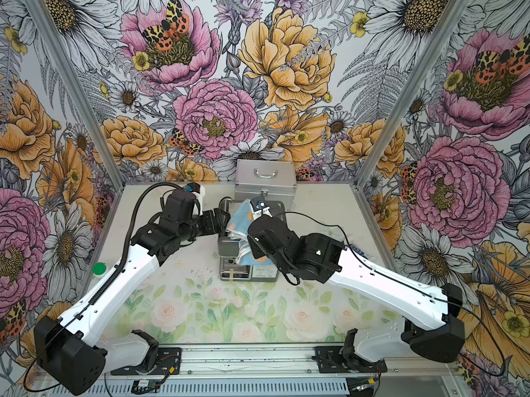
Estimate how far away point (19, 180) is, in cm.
67.4
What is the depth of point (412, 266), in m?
0.927
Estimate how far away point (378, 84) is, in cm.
91.6
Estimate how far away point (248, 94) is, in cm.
93.9
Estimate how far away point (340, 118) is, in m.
1.015
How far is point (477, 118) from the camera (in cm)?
68.5
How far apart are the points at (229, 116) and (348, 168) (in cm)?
64.2
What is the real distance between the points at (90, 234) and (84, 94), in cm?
53.4
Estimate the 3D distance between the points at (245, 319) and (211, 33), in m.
0.928
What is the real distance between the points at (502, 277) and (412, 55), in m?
0.715
